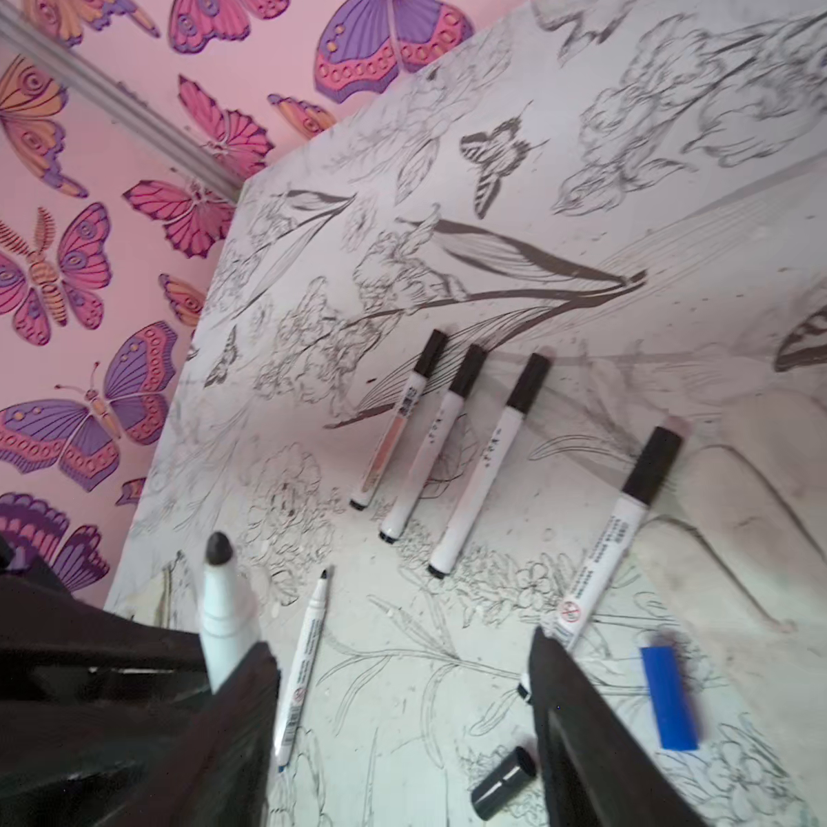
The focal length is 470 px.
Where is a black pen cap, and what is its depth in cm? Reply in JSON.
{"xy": [658, 455], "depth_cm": 21.6}
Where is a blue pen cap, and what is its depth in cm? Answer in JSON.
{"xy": [677, 728], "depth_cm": 18.3}
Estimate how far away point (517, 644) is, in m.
0.243
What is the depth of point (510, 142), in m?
0.362
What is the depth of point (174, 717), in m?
0.116
